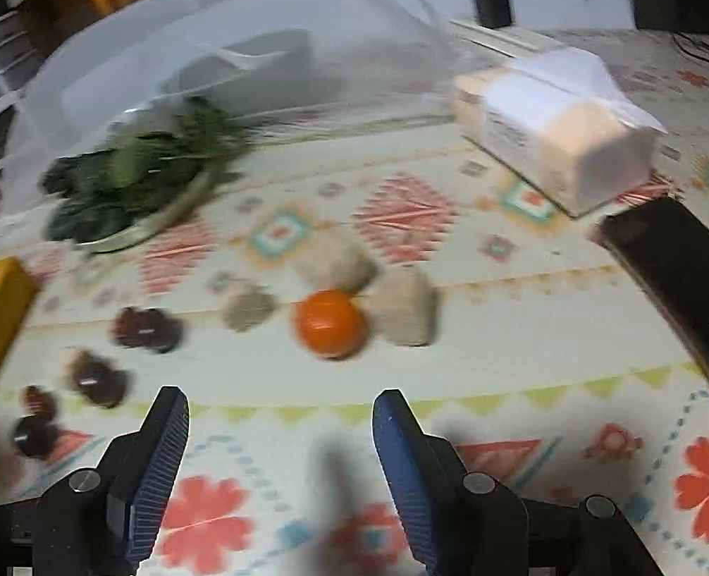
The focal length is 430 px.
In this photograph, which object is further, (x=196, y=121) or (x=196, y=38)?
(x=196, y=38)

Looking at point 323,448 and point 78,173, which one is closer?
point 323,448

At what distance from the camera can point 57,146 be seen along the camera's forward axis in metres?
0.50

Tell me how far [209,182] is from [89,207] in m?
0.12

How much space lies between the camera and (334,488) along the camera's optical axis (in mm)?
179

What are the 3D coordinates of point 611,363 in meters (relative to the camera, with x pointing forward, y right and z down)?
(0.188, 0.131, 0.037)

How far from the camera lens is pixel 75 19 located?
1216 millimetres

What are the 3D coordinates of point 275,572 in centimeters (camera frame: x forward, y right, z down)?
(15.5, -2.9, 12.2)

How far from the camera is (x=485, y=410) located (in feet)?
0.62

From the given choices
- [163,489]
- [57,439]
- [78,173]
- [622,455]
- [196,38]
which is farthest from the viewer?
[196,38]

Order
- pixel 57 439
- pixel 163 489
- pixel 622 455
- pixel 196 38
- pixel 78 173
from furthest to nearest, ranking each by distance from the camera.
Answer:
1. pixel 196 38
2. pixel 78 173
3. pixel 57 439
4. pixel 622 455
5. pixel 163 489

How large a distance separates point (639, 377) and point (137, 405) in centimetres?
27.9

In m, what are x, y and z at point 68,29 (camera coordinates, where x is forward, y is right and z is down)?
(1.239, -1.112, -1.077)

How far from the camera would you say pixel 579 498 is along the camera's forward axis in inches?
5.91

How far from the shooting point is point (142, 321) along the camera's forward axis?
24.9 centimetres

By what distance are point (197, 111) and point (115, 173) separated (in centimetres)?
9.7

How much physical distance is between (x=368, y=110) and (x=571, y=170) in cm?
21.7

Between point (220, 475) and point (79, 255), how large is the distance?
30.7 centimetres

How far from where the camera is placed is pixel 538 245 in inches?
9.86

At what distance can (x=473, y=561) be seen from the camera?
0.195ft

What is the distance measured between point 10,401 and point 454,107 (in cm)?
43.1

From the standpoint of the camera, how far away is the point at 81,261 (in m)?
0.36

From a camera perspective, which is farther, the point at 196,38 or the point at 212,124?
the point at 196,38
